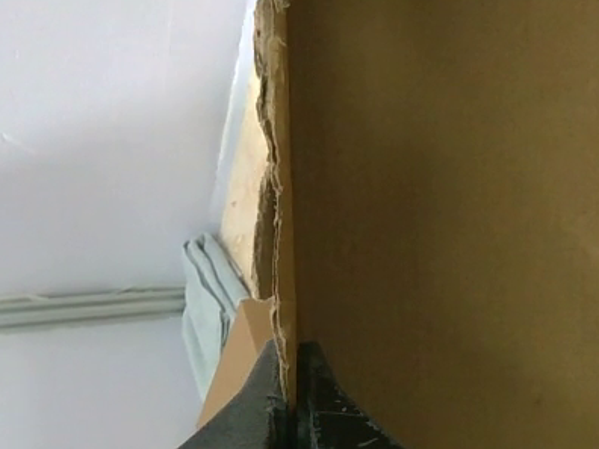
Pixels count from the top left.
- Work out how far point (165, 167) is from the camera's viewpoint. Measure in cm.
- 74.5 cm
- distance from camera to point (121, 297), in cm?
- 84.2 cm
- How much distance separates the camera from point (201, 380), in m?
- 0.766 m
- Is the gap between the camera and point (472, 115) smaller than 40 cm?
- yes
